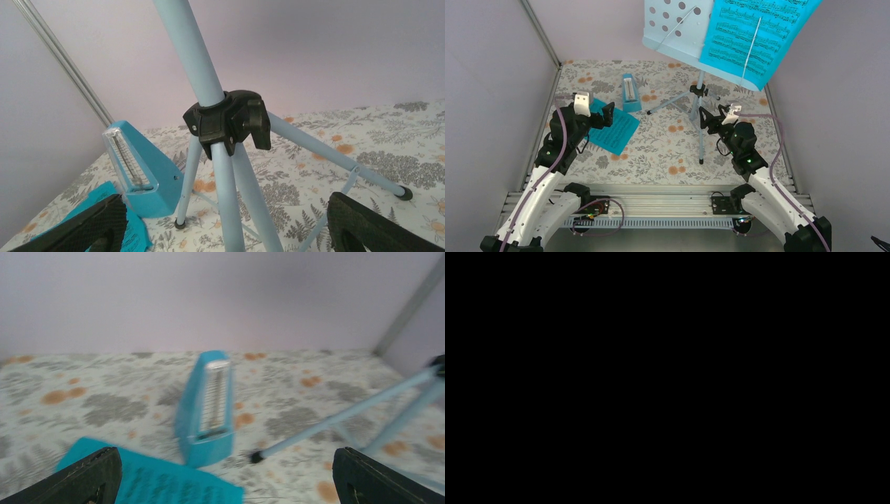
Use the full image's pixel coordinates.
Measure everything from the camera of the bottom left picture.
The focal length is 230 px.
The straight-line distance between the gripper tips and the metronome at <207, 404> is 0.248 metres.
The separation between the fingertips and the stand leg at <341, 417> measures 0.312 metres.
